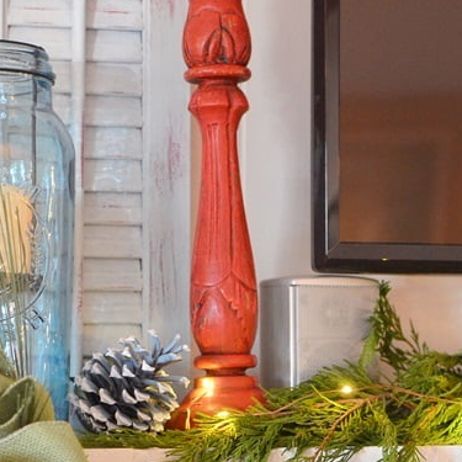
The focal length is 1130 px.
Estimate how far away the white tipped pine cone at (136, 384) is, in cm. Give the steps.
Endpoints: (73, 383), (189, 383)
Actual size ≈ 7.9 cm
Apparent size = 189 - 73 = 116 px
Distance from the camera = focal length * actual size / apparent size = 1130 * 7.9 / 116 = 77.0 cm
